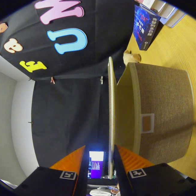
Query: Say the depth of the small tan stuffed toy at <132, 57>. Don't use digits.
Result: fifty-one centimetres
Query: how far is the small square tag at <147, 123> from the small tan stuffed toy at <132, 57> in real life
Don't use digits.
Result: fifty centimetres
Query: Along the viewing direction, how far away is the lit screen at <96, 163>? Don't use digits.
Result: eighty centimetres
Query: Point <27, 119>: how much farther than the storage box at <164, 110>? Don't use digits.
Result: one hundred four centimetres
